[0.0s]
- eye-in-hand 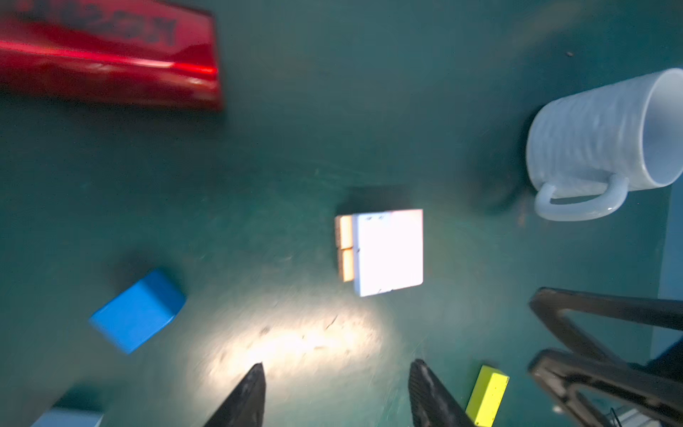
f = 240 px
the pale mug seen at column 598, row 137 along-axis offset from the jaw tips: 15.9 centimeters.
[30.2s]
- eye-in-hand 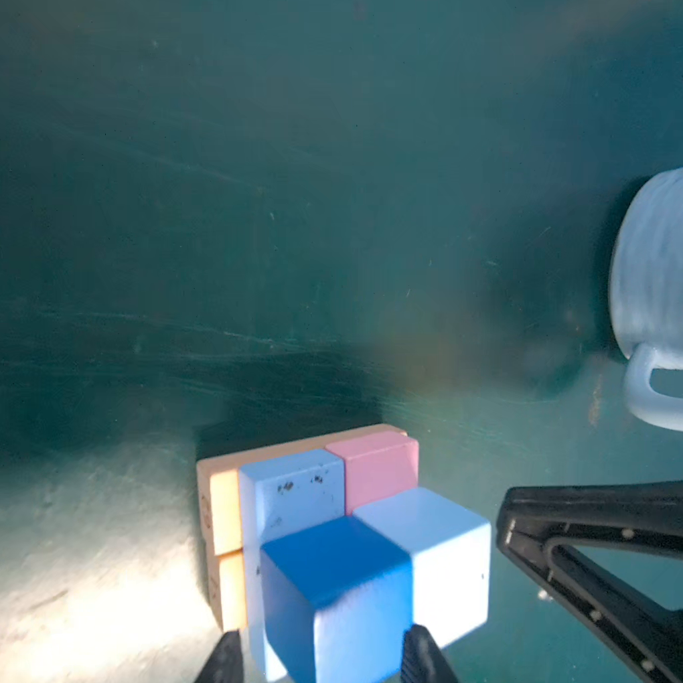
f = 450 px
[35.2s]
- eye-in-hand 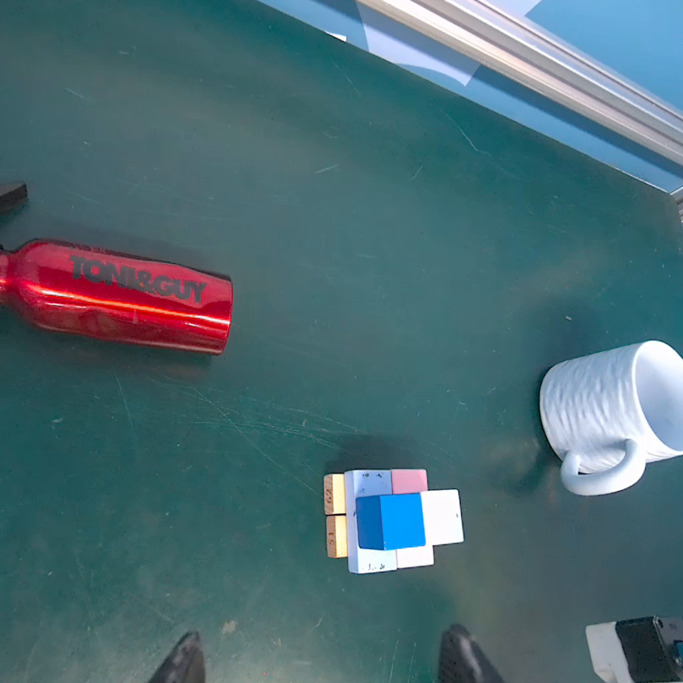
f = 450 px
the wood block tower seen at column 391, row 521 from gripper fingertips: 17.4 centimeters.
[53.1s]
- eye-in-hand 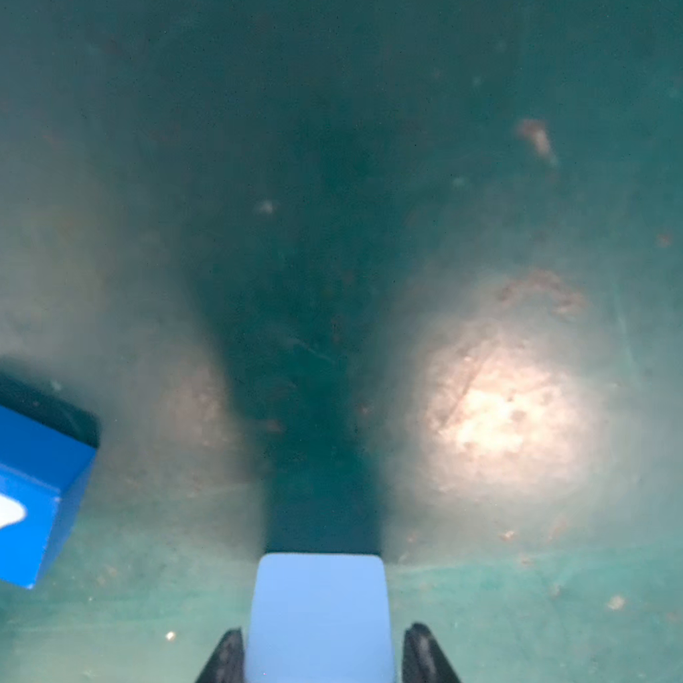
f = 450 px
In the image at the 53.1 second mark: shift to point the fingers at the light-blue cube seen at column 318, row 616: Right by 0.0 centimeters, then up by 0.7 centimeters.
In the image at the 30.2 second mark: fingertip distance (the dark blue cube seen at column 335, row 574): 2.0 centimeters.
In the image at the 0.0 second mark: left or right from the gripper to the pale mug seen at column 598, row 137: Right.
